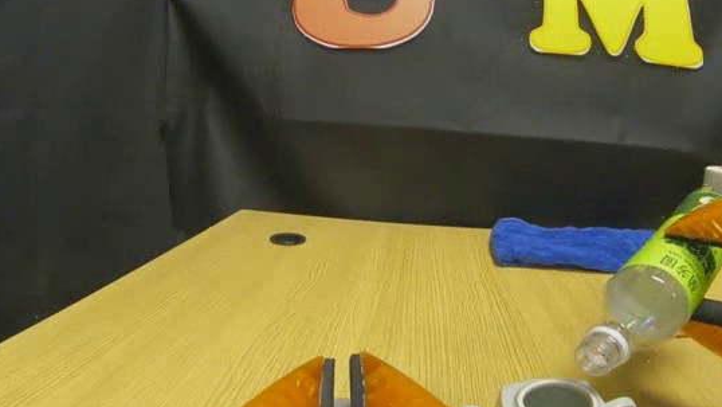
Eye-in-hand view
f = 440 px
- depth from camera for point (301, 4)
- 750 mm
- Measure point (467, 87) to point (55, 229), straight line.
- 817 mm
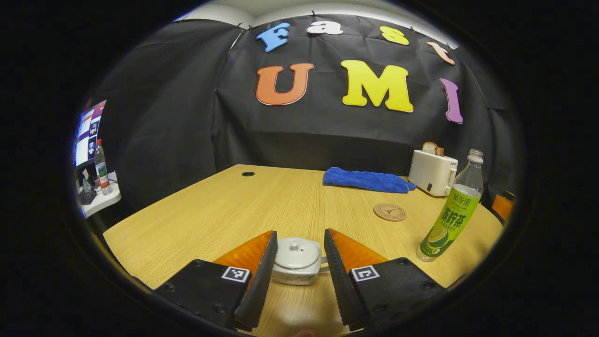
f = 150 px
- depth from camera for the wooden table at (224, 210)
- 309 mm
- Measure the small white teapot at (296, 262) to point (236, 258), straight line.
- 61 mm
